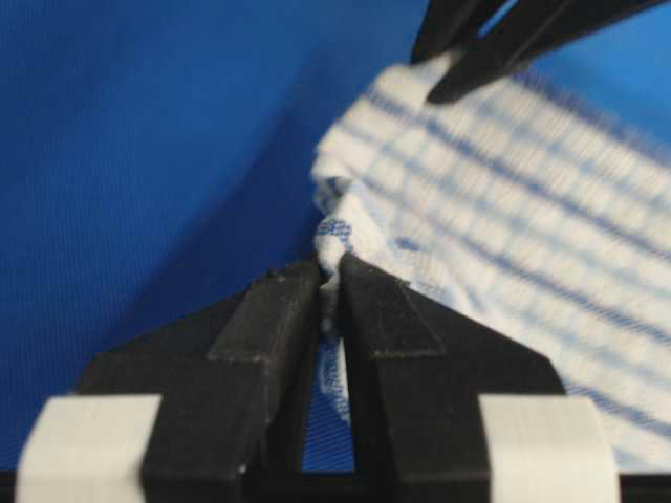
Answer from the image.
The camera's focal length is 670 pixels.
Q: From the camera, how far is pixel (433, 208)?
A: Roughly 209 millimetres
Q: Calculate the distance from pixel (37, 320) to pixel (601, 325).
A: Roughly 168 millimetres
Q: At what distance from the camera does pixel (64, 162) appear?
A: Roughly 210 millimetres
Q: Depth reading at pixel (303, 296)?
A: Roughly 121 millimetres
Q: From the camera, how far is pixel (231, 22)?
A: Roughly 232 millimetres
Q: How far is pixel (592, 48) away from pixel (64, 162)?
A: Roughly 185 millimetres
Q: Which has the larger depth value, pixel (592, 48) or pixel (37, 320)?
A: Pixel (592, 48)
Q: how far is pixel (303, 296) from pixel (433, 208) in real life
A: Roughly 98 millimetres
